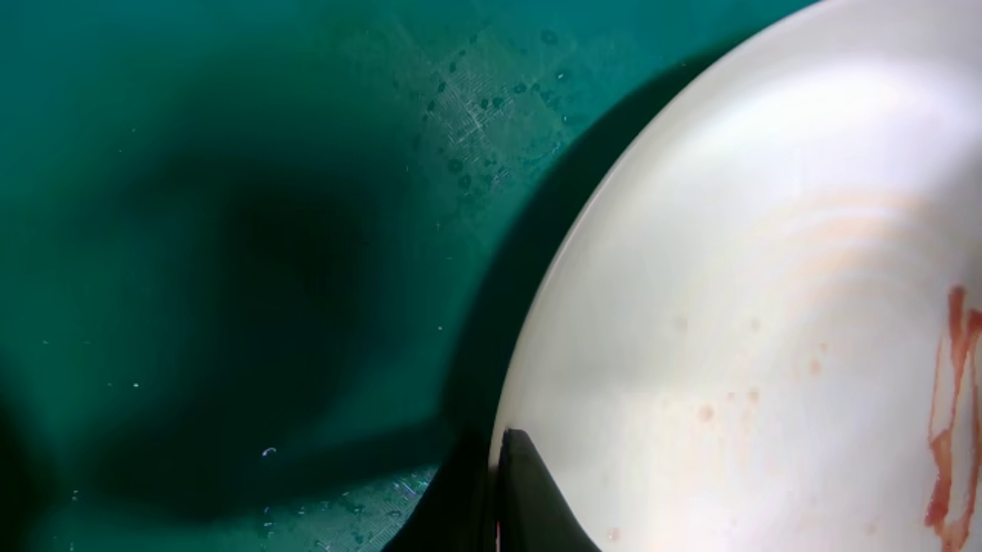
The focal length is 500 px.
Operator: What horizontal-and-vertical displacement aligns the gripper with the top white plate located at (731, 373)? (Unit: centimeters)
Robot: right by 5.6 centimeters, then up by 0.2 centimeters
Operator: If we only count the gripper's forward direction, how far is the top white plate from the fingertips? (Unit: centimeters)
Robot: about 2.3 centimeters
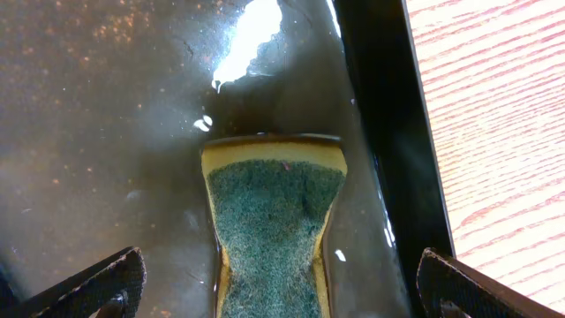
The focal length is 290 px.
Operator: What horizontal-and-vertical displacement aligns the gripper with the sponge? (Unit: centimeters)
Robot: left by 0.1 centimeters, then up by 2.5 centimeters
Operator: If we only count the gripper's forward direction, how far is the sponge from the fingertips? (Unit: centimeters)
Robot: about 1.4 centimeters
